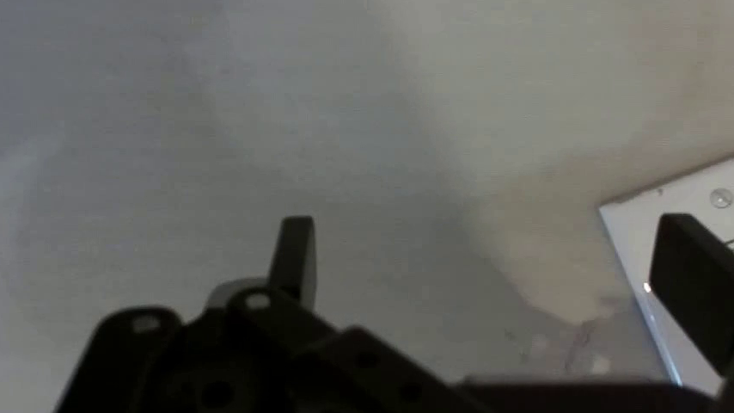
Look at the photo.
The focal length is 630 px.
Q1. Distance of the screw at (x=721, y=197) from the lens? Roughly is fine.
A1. 22 cm

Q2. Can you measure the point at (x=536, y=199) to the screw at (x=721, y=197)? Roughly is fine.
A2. 6 cm

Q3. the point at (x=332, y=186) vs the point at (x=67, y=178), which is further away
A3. the point at (x=67, y=178)

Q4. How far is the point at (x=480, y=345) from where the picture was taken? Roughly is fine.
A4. 25 cm

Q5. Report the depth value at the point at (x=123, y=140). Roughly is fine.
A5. 33 cm

